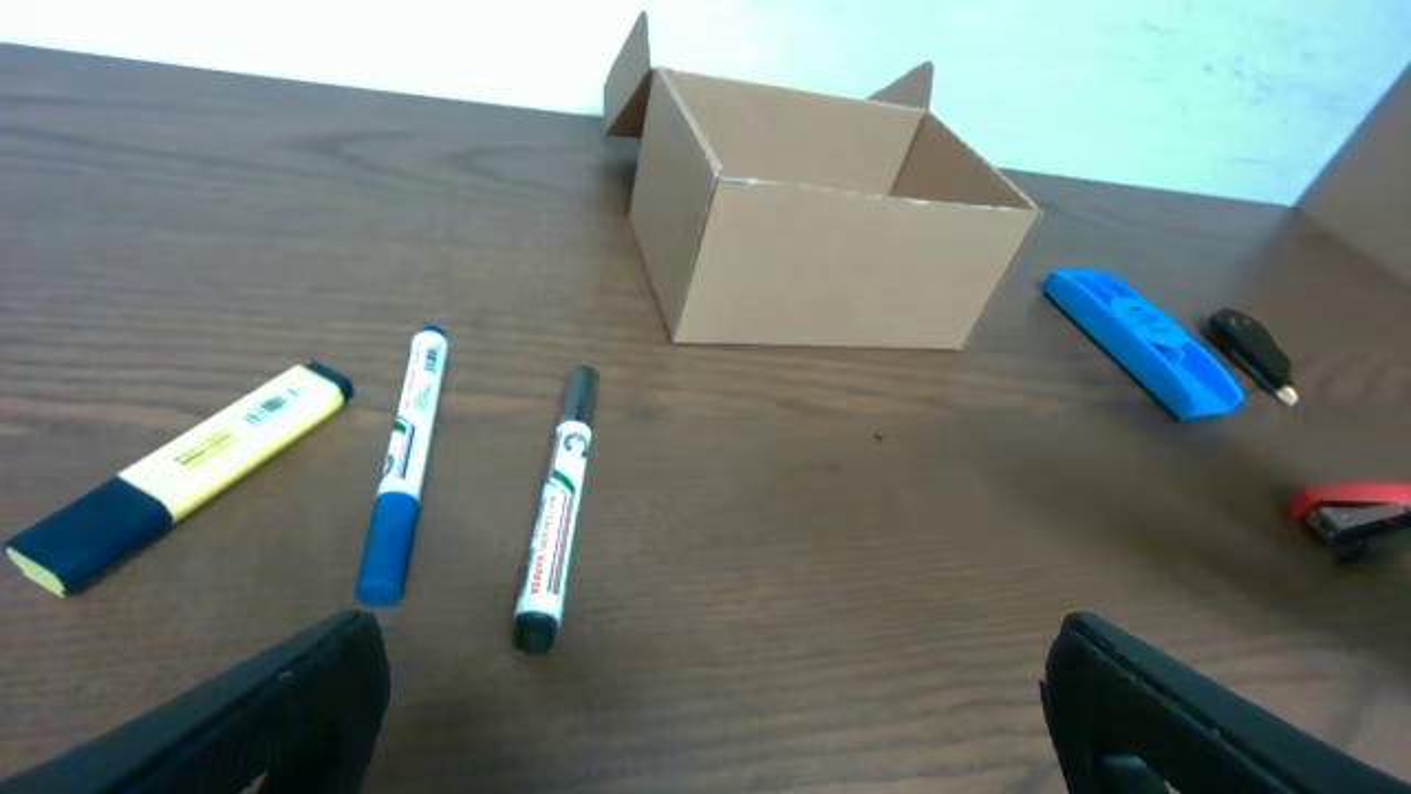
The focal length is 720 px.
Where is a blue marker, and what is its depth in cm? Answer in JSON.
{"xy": [408, 451], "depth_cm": 27.5}
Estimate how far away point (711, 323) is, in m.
0.382
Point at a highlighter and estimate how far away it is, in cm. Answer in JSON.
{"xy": [124, 514], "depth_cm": 22.8}
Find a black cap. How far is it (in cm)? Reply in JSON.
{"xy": [536, 627], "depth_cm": 23.7}
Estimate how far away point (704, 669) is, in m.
0.254
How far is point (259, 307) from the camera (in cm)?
33.3
